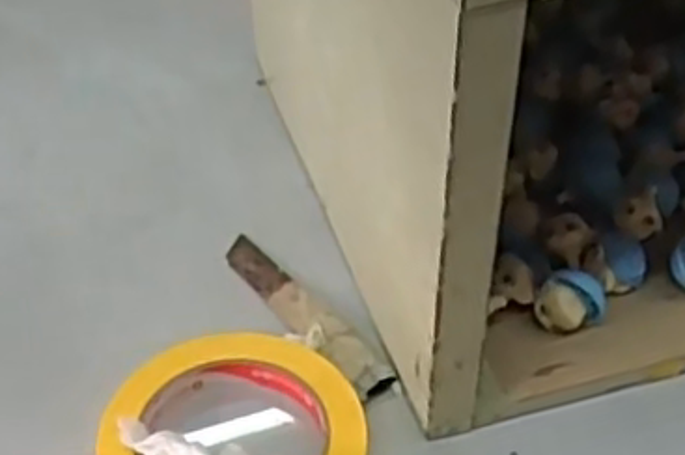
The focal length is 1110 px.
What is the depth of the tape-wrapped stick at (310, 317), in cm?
51.7
